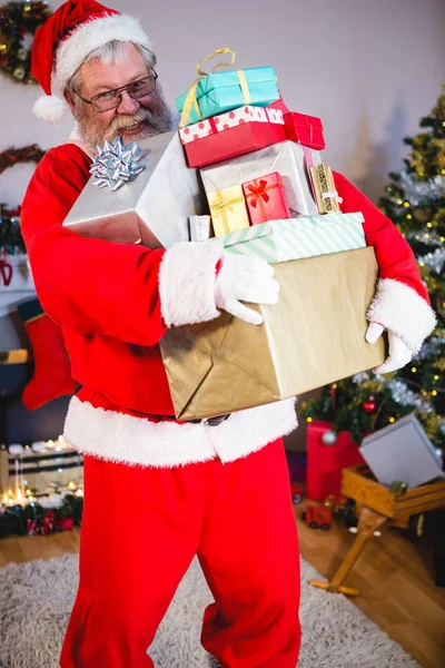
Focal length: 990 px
Give me the range from the camera to the silver gift box @ (144, 199). Roughly is fine. Write numbers in words.
One hundred ninety-nine centimetres
Camera-to-red gift box @ (233, 143) range? Roughly is fine. Write numbers in words.
Two hundred eleven centimetres
How much is the distance from the red gift box @ (233, 143) to the white fur cuff @ (188, 283)? Roughly is fine. Write numbers in words.
Thirty-seven centimetres
Work out which of the red stocking and the white fur cuff @ (188, 283) is closer to the camera.
The white fur cuff
